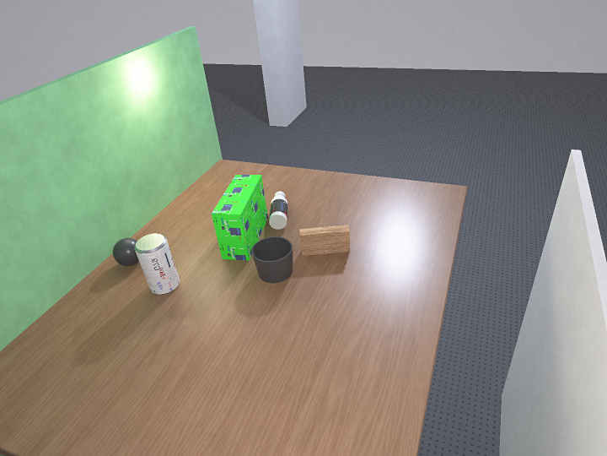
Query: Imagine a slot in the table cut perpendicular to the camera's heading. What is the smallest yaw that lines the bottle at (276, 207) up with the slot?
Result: 90°
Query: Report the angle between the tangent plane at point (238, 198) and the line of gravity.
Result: 90°
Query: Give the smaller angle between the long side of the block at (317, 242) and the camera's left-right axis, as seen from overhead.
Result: 2°
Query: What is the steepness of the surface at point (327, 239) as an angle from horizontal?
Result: 90°
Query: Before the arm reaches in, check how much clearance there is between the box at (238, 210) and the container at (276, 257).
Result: 3.3cm
